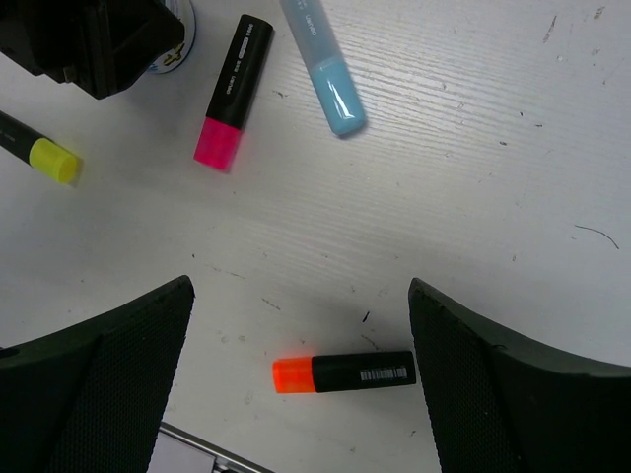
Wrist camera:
Measured sideways from the fingers, the position of the orange-ended highlighter near (365, 370) is 4.1 cm right.
Aligning the TCP with the pink highlighter near (227, 115) requires a shift to the left.
Projected onto the approach axis, the distance from the fingertips to the pink highlighter near (227, 115) comes to 15.4 cm.
Distance from the fingertips to the light blue highlighter near (327, 68): 15.9 cm.
